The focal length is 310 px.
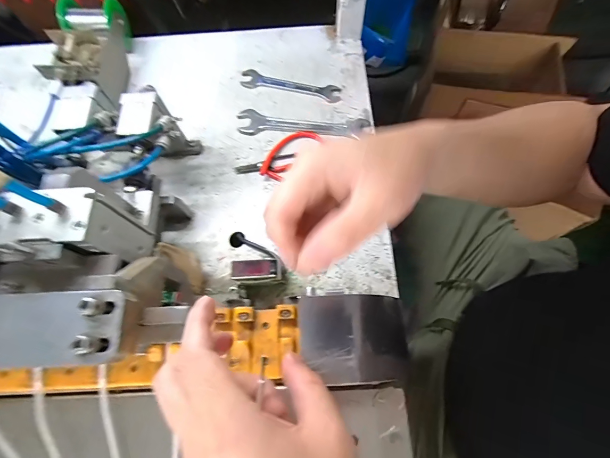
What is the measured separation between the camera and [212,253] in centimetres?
41.0

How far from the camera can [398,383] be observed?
0.24 metres

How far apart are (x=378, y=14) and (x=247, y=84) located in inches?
20.47

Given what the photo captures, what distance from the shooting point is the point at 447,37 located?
0.92 m

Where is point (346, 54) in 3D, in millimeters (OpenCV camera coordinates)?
(70, -295, 530)

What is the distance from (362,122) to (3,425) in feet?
1.61

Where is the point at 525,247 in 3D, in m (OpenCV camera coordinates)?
(0.299, 0.025, 0.423)

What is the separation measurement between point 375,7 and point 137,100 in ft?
2.25

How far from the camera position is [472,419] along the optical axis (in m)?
0.41

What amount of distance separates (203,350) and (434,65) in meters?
1.16

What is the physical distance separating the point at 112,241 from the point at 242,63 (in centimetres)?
40.1

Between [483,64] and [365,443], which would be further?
[483,64]

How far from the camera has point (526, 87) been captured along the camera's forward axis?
3.637ft

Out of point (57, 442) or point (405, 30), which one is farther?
point (405, 30)

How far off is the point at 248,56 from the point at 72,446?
551 mm

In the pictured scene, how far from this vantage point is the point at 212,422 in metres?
0.14

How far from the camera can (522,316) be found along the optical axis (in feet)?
1.42

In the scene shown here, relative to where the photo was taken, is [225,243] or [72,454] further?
[225,243]

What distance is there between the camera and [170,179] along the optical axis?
0.45 meters

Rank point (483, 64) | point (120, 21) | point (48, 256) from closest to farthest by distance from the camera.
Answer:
point (48, 256)
point (120, 21)
point (483, 64)

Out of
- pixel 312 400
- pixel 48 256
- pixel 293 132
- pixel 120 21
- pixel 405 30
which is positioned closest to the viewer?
pixel 312 400

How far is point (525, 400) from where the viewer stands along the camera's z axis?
408mm

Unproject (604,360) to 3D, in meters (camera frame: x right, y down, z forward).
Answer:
(0.373, 0.163, 0.389)
